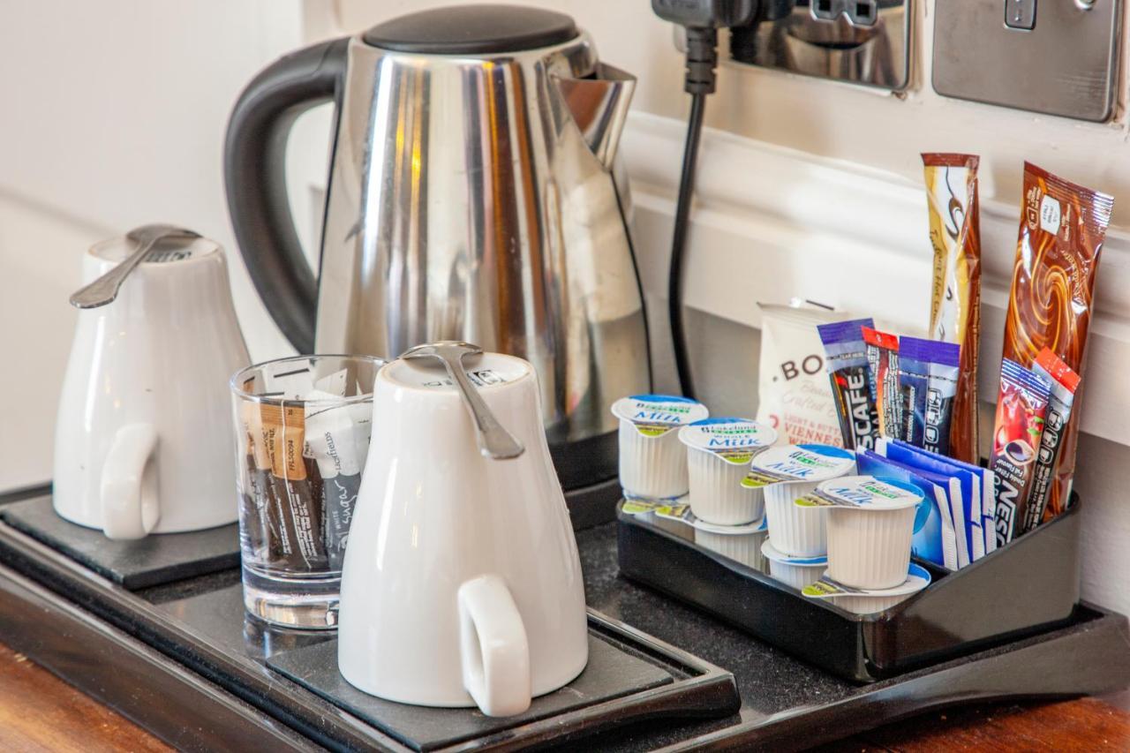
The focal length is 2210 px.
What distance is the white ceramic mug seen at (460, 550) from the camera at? 0.760 meters
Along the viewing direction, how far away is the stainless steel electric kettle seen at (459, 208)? 0.947 meters
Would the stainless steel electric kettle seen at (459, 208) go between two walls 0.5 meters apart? Yes
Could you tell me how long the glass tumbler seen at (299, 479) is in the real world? 0.105 meters
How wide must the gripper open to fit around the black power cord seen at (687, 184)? 0.006 meters
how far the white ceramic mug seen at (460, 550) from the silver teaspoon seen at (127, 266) 0.233 meters
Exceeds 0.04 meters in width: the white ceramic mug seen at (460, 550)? Yes
